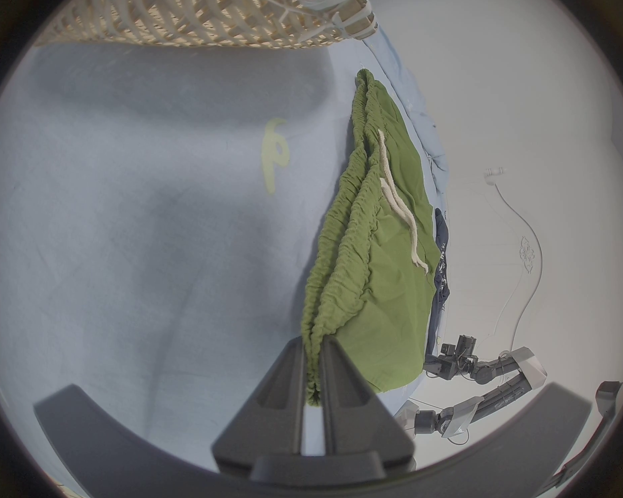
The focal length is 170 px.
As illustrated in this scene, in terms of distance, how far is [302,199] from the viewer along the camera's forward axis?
116 millimetres

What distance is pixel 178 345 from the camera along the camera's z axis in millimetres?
60

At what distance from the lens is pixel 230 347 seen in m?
0.077

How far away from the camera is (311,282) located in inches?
4.07

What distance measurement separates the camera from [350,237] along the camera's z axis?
111 millimetres

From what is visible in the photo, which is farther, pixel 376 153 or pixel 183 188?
pixel 376 153

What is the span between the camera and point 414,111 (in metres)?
0.478

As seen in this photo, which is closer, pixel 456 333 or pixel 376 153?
pixel 376 153

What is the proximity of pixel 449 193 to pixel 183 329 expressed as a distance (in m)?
1.585

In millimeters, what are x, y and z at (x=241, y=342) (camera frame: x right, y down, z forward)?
(-38, 50, 82)

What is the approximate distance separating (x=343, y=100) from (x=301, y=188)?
0.152 m

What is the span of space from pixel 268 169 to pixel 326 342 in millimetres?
103

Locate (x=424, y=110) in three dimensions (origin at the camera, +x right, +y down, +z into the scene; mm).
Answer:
(487, -599, 531)

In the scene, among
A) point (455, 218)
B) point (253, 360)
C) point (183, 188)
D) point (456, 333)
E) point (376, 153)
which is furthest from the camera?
point (455, 218)

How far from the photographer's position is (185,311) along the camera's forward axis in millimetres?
64

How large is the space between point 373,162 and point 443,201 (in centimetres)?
125.1

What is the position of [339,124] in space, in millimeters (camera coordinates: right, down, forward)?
(29, -129, 154)

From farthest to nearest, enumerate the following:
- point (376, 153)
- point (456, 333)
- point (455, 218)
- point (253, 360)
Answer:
point (455, 218) > point (456, 333) > point (376, 153) > point (253, 360)

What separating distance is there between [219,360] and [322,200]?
124 mm

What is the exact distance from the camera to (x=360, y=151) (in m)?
0.142

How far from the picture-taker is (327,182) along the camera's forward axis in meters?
0.134
